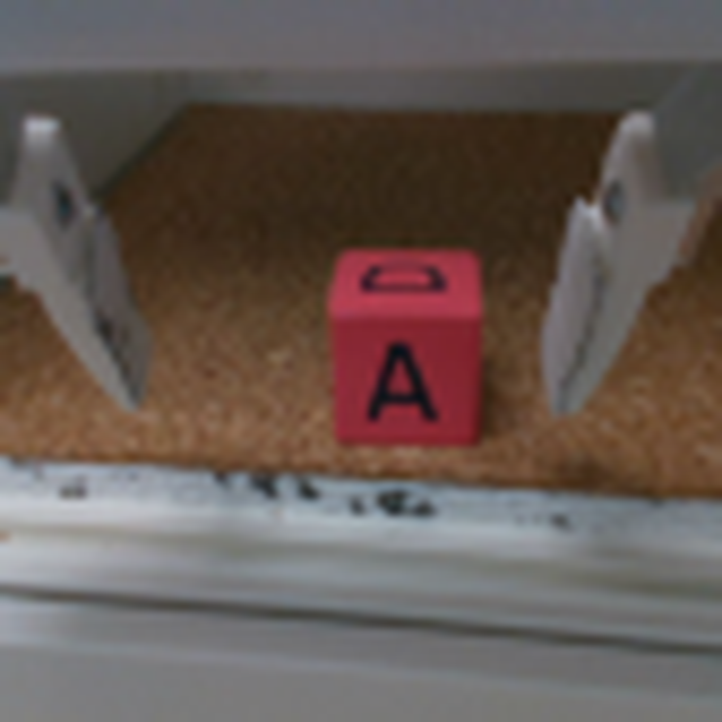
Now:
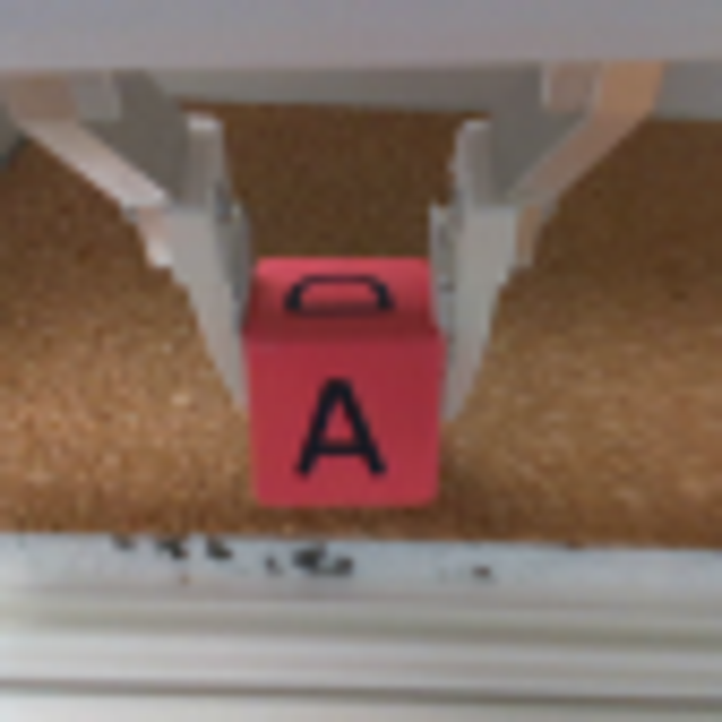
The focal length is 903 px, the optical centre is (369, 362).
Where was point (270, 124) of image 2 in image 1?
[378, 124]
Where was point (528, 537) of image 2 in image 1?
[603, 485]
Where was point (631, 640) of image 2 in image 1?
[705, 588]
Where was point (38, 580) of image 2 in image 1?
[146, 509]
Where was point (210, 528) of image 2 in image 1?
[300, 468]
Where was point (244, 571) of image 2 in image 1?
[331, 509]
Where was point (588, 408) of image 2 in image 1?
[674, 374]
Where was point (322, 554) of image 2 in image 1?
[403, 496]
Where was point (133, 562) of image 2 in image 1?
[230, 497]
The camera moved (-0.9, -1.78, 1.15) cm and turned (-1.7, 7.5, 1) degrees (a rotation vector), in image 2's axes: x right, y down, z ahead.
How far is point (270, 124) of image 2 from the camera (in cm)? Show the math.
Match in image 1: (378, 124)
Lens distortion: small
Corrected for the turn = (378, 124) rotated by (1.7, -7.5, -1) degrees = (254, 94)
Shift in y = 94 - 124 = -30 px
Pixels from centre = 94 - 362 = -268 px
Depth = (focal length * move down - pixels from centre * move ahead) / shift = (903 * (-1.78) - (-268) * 1.15) / (-30) = (-1607.34 - (-308.2)) / (-30) = -1299.14 / (-30) = 43.3 cm
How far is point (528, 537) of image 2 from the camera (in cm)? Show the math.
Match in image 1: (603, 485)
Lens distortion: small
Corrected for the turn = (603, 485) rotated by (1.7, -7.5, -1) degrees = (482, 452)
Shift in y = 452 - 537 = -85 px
Pixels from centre = 452 - 362 = 90 px
Depth = (focal length * move down - pixels from centre * move ahead) / shift = (903 * (-1.78) - 90 * 1.15) / (-85) = (-1607.34 - 103.5) / (-85) = -1710.84 / (-85) = 20.1 cm
